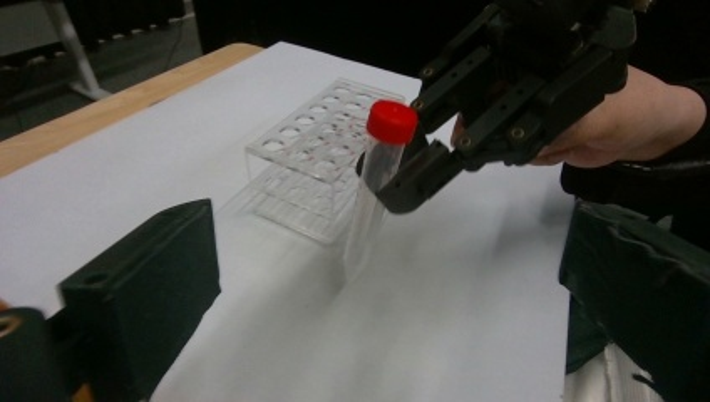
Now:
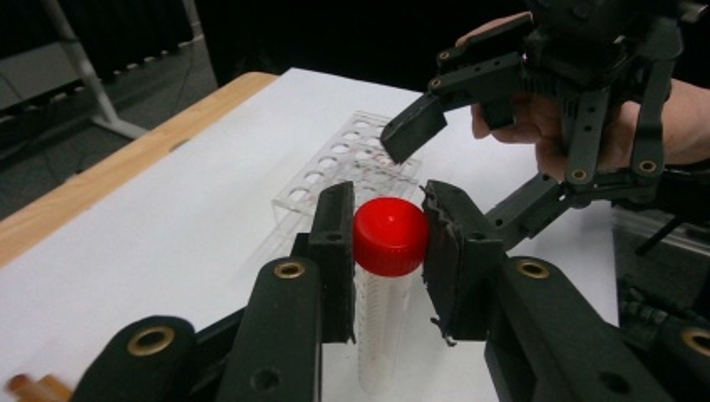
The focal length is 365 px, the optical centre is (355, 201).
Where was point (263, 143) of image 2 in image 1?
[244, 106]
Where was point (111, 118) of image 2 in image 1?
[91, 85]
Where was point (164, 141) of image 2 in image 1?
[143, 98]
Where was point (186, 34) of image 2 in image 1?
[178, 10]
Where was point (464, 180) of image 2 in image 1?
hidden
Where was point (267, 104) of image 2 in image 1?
[251, 72]
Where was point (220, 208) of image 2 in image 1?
[193, 162]
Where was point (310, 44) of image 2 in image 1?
[302, 28]
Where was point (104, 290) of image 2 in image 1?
[66, 227]
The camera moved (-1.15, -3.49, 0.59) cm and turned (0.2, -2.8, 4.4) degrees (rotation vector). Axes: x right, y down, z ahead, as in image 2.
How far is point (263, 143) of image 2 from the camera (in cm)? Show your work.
Match in image 1: (244, 106)
Lens distortion: small
Without the rotation = (244, 106) rotated by (-0.2, 2.8, -4.4) degrees = (257, 117)
Parallax in y = 117 - 143 = -26 px
Pixels from centre = 117 - 201 = -84 px
Depth = (focal length · move down - pixels from centre · move ahead) / parallax = (365 · (-3.49) - (-84) · 0.59) / (-26) = (-1273.85 - (-49.56)) / (-26) = -1224.29 / (-26) = 47.1 cm
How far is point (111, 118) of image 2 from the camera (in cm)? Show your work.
Match in image 1: (91, 85)
Lens distortion: small
Without the rotation = (91, 85) rotated by (-0.2, 2.8, -4.4) degrees = (110, 109)
Parallax in y = 109 - 118 = -9 px, too small to triangulate
Depth by eye ≈ 162.3 cm
